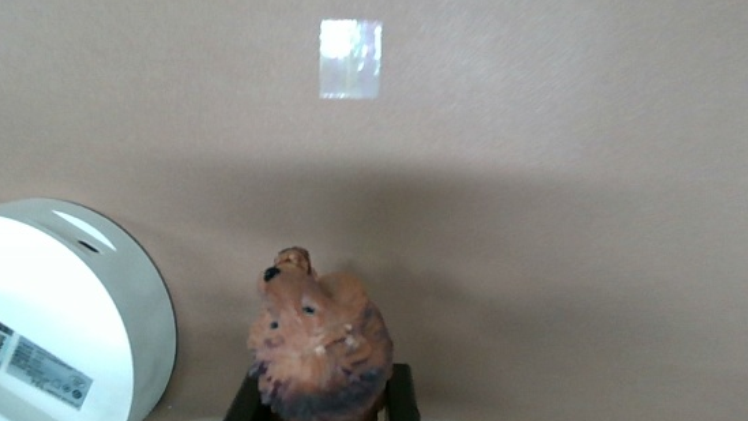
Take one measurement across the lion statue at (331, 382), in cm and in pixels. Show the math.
Actual size ≈ 2.9 cm
Opposite edges: (258, 382), (386, 382)
Size in the image = 386 − 258 = 128 px
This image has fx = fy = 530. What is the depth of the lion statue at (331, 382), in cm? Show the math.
Distance from the camera = focal length × actual size ÷ size in the image = 530 × 2.9 ÷ 128 = 12.0 cm
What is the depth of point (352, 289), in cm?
13.2
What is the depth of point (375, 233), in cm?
21.5
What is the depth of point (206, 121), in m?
0.215
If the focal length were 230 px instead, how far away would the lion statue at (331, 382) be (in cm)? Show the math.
Distance from the camera = focal length × actual size ÷ size in the image = 230 × 2.9 ÷ 128 = 5.2 cm
